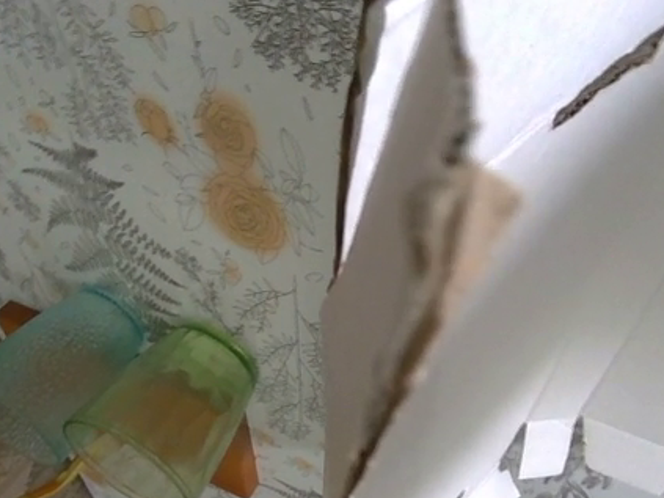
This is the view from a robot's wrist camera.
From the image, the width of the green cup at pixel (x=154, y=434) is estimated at 0.070 m.
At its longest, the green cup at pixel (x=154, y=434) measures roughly 0.111 m.
